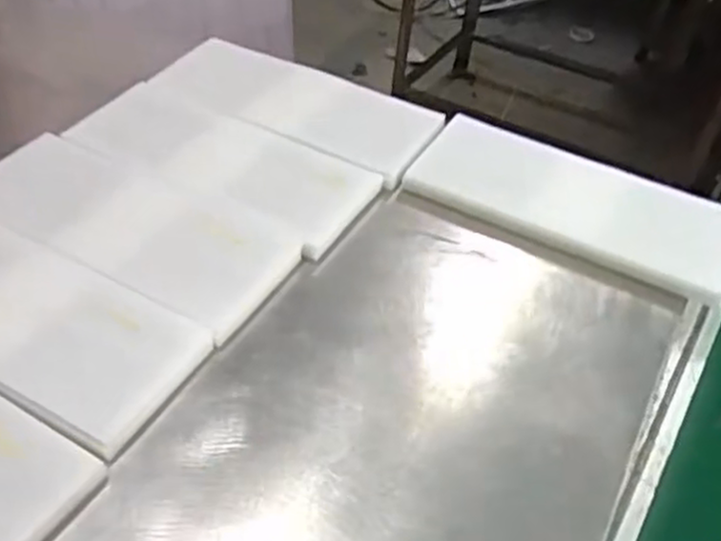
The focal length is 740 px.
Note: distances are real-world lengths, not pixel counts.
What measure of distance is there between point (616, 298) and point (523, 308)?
112mm

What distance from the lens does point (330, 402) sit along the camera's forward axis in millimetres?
699

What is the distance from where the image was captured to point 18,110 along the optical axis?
1.157m

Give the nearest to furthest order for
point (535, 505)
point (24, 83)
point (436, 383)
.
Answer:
1. point (535, 505)
2. point (436, 383)
3. point (24, 83)

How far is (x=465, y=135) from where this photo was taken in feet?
3.225

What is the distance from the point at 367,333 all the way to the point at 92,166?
0.421 meters

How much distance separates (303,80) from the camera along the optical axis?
1.061 m

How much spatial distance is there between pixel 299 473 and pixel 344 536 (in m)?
0.070

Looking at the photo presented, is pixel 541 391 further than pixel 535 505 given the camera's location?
Yes

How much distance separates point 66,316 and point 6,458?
16.5 cm

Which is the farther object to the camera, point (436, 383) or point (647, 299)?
point (647, 299)

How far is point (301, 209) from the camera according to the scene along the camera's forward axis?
87.5cm

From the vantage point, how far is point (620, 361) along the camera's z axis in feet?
2.497

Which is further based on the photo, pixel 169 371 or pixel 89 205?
pixel 89 205

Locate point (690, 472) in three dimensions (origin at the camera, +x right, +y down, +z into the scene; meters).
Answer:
(0.309, 0.191, 0.707)

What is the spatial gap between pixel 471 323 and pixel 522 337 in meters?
0.053

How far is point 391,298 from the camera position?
2.618 feet

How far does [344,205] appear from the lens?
0.895 metres

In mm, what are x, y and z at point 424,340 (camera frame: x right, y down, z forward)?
(65, 72, 760)

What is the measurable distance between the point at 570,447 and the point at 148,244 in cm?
47.7

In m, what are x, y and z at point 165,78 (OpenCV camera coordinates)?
(-0.268, -0.261, 1.025)

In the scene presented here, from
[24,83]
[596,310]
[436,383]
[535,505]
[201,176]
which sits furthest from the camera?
[24,83]

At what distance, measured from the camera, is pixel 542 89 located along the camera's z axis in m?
2.849
